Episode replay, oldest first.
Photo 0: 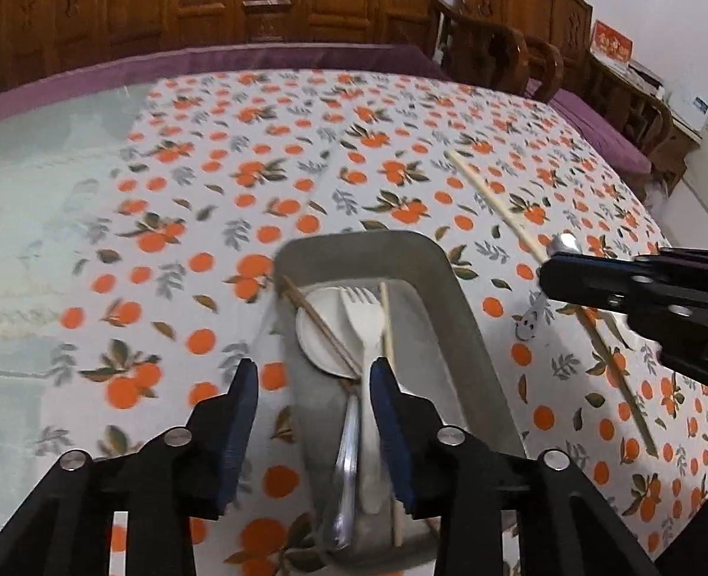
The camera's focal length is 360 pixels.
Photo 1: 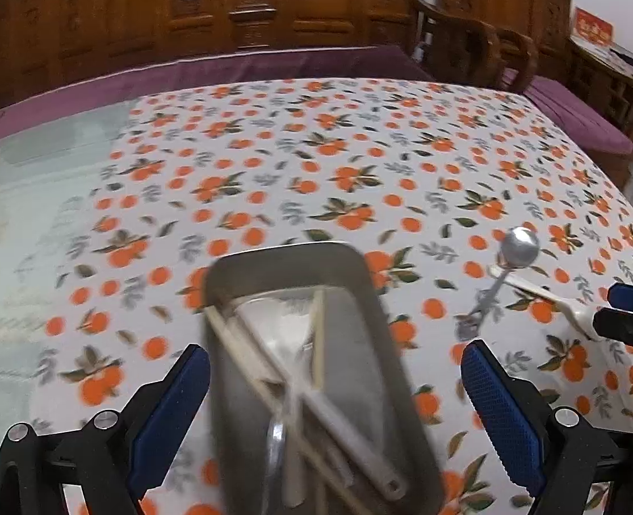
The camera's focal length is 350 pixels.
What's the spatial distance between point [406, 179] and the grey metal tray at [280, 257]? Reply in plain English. approx 217mm
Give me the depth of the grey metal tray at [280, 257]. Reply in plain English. It's roughly 267mm from the lens.
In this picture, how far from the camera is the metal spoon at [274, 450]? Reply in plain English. Somewhere near 214mm.
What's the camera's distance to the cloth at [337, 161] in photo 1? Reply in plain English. The cloth at [337, 161] in photo 1 sits about 427mm away.
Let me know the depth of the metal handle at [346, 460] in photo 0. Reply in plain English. About 209mm.
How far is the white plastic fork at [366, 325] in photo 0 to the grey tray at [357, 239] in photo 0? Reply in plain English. roughly 62mm
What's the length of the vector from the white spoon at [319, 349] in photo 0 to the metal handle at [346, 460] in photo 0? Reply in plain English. My estimate is 74mm.
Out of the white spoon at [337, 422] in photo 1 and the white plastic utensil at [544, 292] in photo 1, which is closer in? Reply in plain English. The white spoon, it seems.
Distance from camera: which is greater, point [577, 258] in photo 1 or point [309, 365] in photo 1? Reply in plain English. My answer is point [577, 258] in photo 1.
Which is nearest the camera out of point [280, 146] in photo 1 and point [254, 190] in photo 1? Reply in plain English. Point [254, 190] in photo 1 is the nearer one.
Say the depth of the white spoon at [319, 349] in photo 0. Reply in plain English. About 223mm.
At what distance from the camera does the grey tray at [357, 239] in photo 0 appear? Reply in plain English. Estimated at 256mm.
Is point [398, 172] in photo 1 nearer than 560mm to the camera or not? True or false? True
